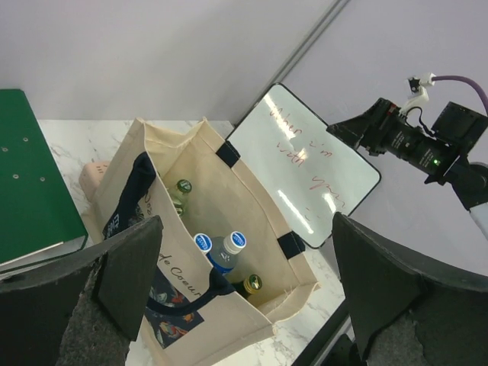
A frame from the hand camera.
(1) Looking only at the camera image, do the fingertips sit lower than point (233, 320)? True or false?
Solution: false
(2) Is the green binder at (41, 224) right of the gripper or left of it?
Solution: left
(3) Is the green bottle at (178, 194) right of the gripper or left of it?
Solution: left
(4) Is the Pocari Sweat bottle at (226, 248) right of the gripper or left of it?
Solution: left
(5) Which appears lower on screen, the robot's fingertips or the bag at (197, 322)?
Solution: the bag at (197, 322)
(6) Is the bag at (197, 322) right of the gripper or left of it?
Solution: left
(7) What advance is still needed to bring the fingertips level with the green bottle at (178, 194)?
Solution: 0.237 m
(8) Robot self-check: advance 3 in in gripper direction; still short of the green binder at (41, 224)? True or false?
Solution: true
